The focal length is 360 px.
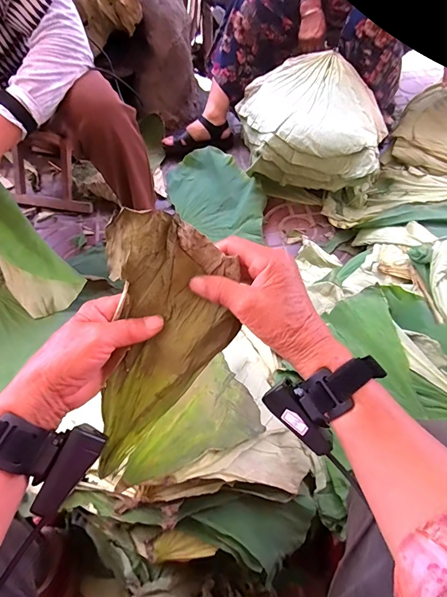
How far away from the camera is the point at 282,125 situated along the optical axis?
3.001 feet

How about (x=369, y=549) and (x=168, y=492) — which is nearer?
(x=369, y=549)

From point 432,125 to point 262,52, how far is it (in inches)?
20.95

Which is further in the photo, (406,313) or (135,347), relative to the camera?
(406,313)

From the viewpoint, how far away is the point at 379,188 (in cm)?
101.5

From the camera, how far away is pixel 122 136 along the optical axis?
2.177 feet

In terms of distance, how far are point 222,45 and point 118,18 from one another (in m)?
0.29

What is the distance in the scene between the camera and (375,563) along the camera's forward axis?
0.988ft

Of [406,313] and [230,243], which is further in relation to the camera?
[406,313]

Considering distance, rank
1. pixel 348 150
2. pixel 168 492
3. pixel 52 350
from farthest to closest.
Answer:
pixel 348 150, pixel 168 492, pixel 52 350

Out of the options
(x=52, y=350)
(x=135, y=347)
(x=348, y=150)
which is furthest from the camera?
(x=348, y=150)

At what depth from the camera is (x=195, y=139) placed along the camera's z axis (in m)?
1.11

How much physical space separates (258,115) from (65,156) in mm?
543

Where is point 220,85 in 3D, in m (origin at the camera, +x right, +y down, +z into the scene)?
(-0.008, -0.636, 1.088)

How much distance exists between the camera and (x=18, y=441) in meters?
0.27

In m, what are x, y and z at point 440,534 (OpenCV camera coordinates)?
(0.137, 0.149, 0.230)

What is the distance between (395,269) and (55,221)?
92.3cm

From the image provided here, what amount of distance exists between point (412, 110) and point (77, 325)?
1170 mm

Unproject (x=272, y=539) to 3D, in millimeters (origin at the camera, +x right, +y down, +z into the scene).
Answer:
(68, 337, 509)

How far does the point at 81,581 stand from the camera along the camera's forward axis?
625 millimetres

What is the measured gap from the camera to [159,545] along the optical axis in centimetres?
47.2

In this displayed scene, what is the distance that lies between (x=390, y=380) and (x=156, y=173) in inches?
34.03

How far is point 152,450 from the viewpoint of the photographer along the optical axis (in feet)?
1.36
